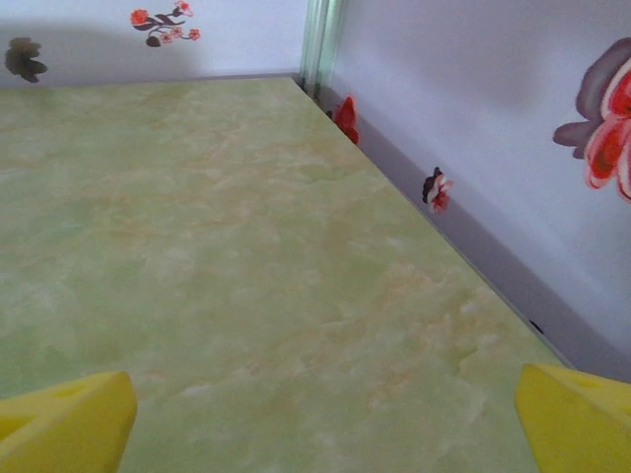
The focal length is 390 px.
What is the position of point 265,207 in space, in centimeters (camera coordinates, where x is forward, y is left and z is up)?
(30.1, 4.1, 2.3)

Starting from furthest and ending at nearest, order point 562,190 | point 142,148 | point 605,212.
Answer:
point 142,148, point 562,190, point 605,212

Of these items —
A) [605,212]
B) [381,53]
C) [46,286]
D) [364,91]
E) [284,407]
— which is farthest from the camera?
[364,91]

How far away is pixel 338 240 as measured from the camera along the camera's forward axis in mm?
287

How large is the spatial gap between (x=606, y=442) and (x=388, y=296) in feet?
0.623

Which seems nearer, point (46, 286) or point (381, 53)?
point (46, 286)

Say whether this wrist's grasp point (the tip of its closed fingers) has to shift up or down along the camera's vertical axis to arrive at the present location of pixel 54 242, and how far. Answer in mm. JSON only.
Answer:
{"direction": "up", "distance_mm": 33}

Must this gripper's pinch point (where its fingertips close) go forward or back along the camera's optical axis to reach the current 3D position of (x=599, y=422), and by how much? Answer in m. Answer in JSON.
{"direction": "back", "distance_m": 0.026}

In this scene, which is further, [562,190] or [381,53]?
[381,53]

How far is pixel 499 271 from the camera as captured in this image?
335 mm

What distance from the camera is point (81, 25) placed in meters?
0.375

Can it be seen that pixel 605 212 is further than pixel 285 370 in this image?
Yes

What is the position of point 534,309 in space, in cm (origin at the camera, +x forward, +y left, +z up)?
(31.0, -17.6, -5.9)

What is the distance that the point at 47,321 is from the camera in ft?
0.671

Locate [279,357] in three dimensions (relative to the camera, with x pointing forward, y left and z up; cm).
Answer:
(21.2, 2.1, -6.6)

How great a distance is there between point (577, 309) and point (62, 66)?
1.710 feet

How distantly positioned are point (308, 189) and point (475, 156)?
0.151 meters

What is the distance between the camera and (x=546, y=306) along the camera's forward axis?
30.2 cm

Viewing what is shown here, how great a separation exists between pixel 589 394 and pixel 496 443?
0.490ft

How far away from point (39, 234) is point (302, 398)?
0.652 ft

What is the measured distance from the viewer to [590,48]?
0.244 meters

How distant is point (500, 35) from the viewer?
0.293 meters

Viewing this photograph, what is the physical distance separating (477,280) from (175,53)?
397 millimetres

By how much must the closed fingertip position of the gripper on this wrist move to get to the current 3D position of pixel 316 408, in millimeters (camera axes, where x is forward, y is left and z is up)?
(101, 2, -50)

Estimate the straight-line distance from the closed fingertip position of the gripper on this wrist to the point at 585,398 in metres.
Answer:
0.053

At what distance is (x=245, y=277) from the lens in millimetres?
248

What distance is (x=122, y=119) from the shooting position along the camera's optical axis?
1.185 feet
